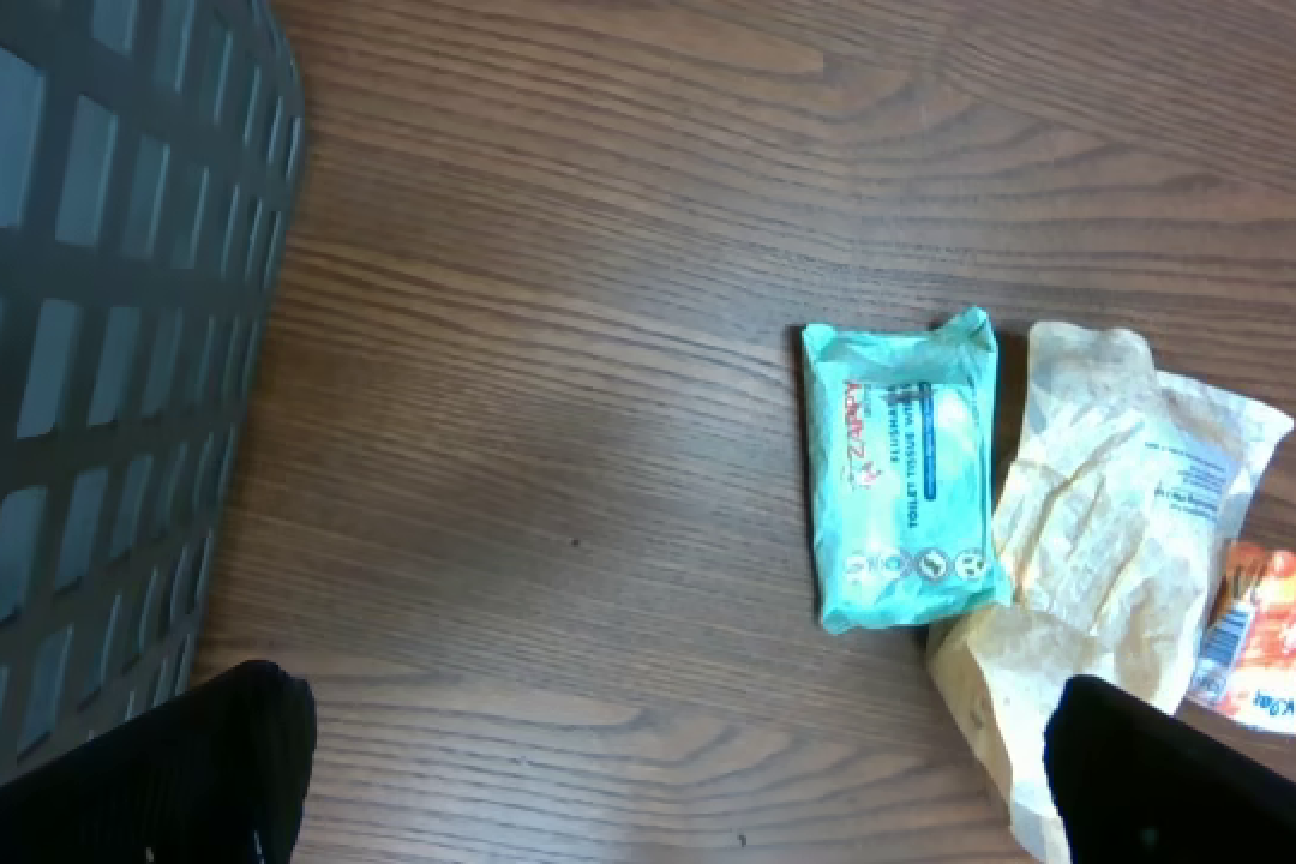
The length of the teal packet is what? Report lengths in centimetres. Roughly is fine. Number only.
12

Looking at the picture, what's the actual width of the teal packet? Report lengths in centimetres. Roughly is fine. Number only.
7

